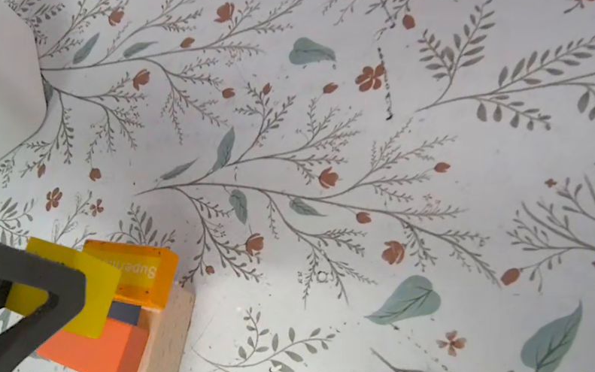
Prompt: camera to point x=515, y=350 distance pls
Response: approximately 220 millimetres

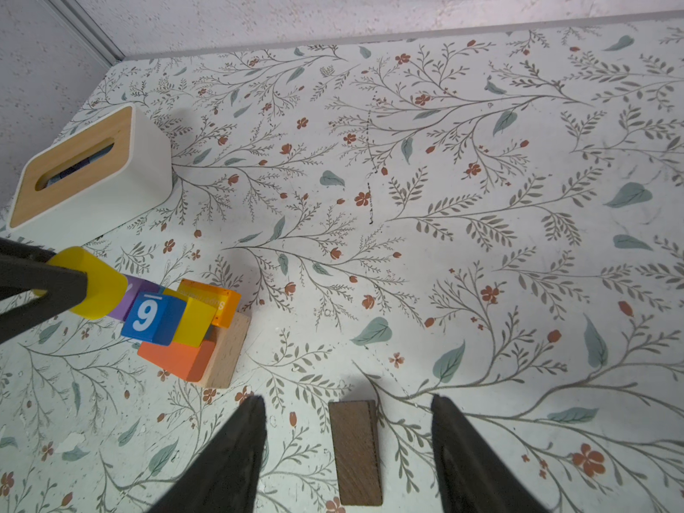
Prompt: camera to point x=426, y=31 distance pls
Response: approximately 383 millimetres

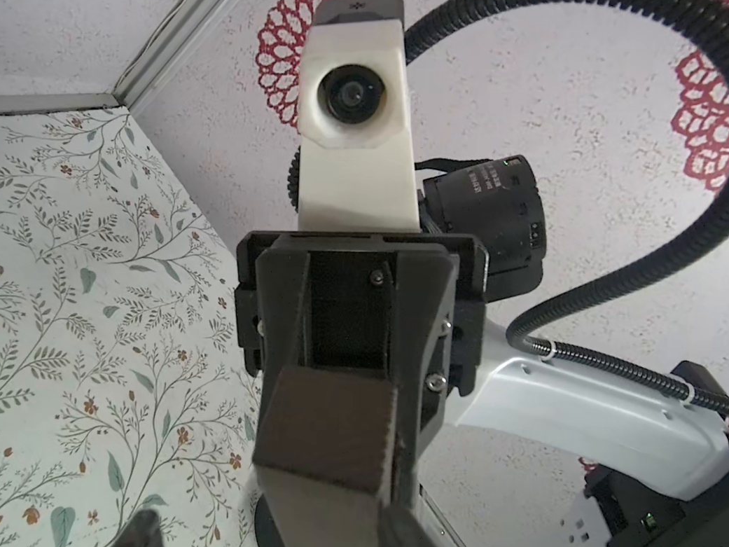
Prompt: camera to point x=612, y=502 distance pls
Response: approximately 429 millimetres

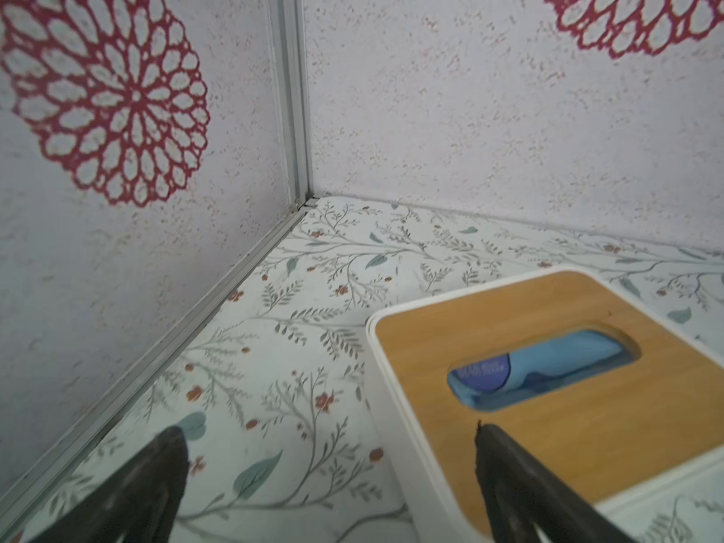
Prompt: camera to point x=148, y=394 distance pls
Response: approximately 214 millimetres

